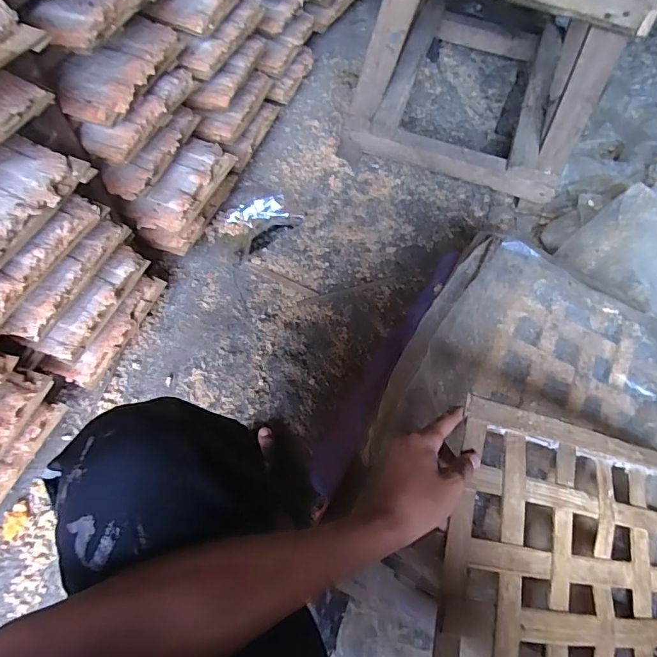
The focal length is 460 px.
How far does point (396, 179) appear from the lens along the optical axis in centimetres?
113.1

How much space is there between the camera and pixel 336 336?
3.121 feet

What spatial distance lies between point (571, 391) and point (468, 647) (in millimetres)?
378

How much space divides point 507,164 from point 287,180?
502 millimetres

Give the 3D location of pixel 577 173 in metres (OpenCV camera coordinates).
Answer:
(0.598, -0.373, 1.091)

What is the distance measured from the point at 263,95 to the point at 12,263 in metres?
0.67

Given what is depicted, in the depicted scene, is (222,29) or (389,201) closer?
(222,29)

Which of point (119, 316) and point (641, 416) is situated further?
point (119, 316)

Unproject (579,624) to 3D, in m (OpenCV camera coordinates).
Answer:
(0.246, 0.288, 0.463)

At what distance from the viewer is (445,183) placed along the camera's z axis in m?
1.12

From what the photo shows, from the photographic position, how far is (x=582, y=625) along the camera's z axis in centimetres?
46.5

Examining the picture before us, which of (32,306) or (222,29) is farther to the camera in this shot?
(222,29)

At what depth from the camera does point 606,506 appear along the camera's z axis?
514 mm

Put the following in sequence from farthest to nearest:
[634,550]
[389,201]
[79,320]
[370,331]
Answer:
[389,201] > [370,331] > [79,320] > [634,550]

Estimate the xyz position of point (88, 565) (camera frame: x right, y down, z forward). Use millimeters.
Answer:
(-154, 152, 308)

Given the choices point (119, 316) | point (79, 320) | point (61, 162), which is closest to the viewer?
point (61, 162)

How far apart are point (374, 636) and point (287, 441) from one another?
0.31 meters

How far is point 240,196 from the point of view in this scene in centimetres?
110.4

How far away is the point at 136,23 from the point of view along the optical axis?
70.6 centimetres

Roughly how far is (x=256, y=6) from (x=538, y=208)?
0.75 metres

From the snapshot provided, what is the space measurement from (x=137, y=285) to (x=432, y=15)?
94.2 cm

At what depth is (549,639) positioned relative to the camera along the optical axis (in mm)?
442

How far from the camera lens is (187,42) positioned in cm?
73.1
